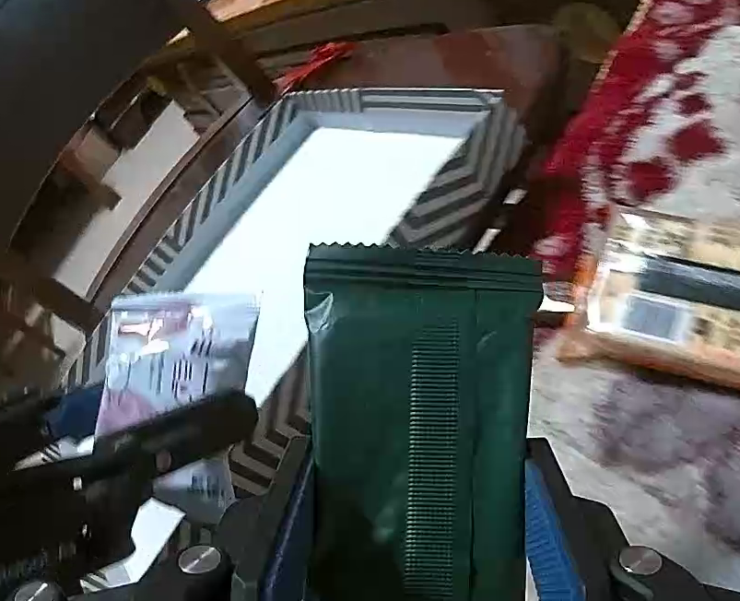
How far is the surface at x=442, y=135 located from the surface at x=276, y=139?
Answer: 15.7 centimetres.
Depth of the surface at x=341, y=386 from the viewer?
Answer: 11.5 centimetres.
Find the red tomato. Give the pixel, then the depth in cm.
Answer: Red tomato not found.
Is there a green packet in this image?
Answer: Yes.
